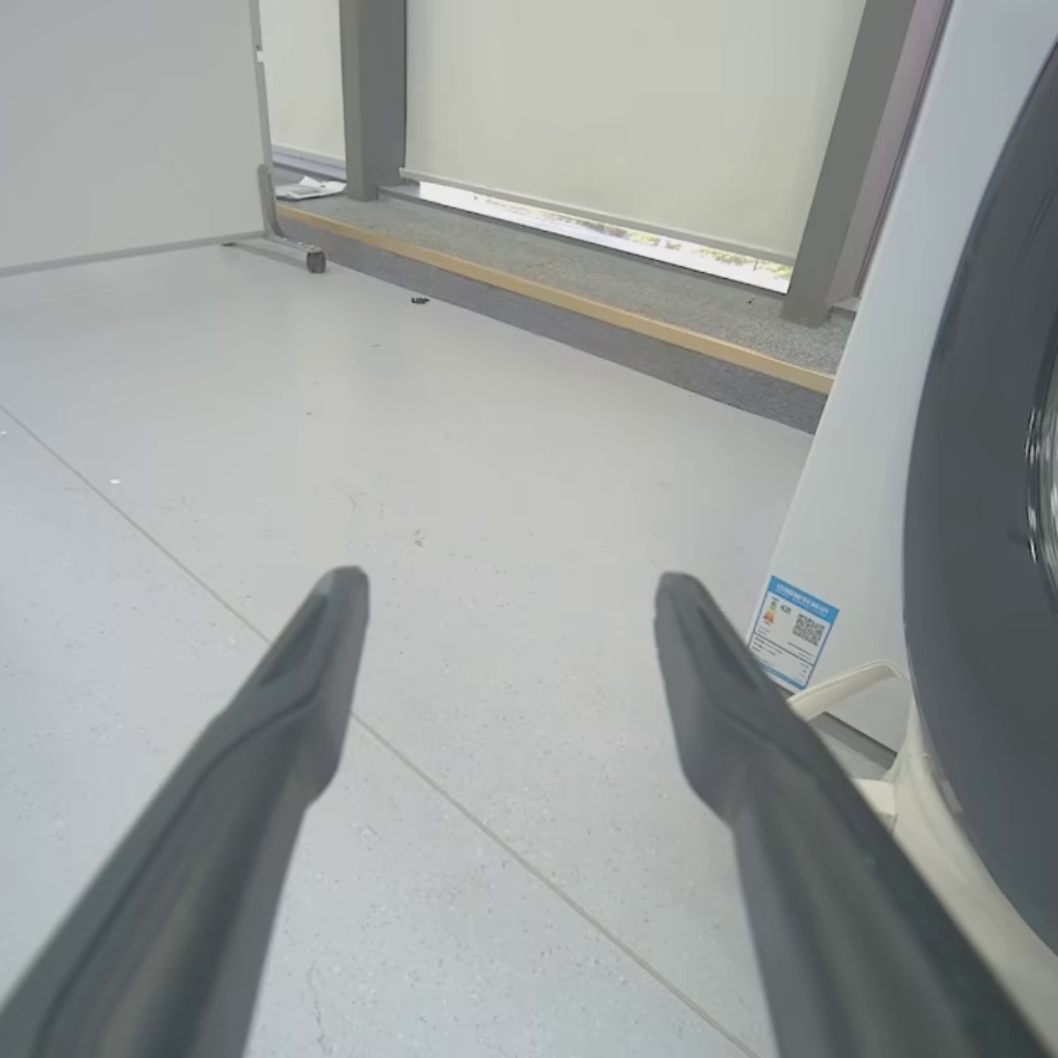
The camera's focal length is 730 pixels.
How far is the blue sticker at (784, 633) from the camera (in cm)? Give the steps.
Real size ≈ 6.7 cm
Endpoints: (755, 621), (822, 648)
Size in the image = √((822 - 755)² + (648 - 621)²) = 72 px
Distance = focal length · real size / size in the image = 730 · 6.7 / 72 = 67.9 cm
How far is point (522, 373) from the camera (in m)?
1.492
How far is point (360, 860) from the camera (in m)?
0.588
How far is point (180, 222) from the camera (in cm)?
173.7
